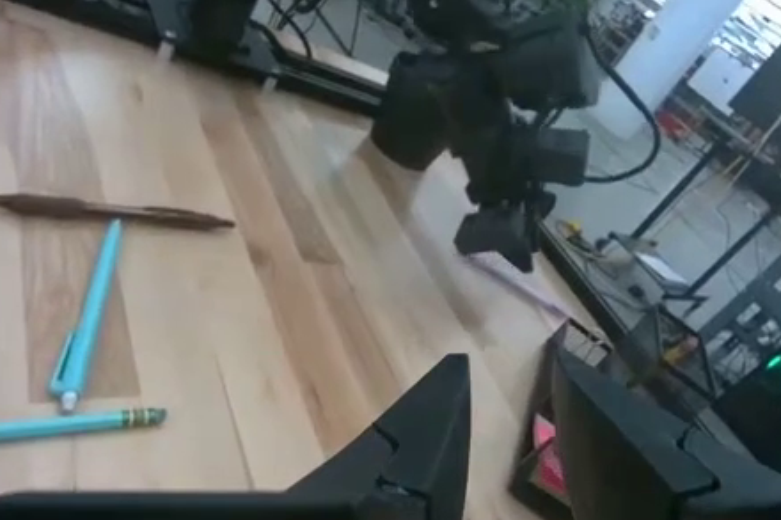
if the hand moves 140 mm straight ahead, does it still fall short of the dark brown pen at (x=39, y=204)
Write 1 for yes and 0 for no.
1
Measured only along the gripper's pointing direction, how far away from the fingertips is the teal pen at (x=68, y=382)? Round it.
It's 14 cm.
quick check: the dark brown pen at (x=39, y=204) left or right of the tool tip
Left, judging by the image.
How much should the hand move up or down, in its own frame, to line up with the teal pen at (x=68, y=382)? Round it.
In the gripper frame, the vertical correction needed to align with the teal pen at (x=68, y=382) is 8 cm down.
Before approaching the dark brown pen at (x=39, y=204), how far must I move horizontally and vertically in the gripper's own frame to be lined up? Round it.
You'd move 25 cm to the left and 2 cm down.
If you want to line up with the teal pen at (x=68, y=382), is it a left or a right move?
Confirmed: left.
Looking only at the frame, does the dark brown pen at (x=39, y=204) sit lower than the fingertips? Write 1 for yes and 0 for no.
0.
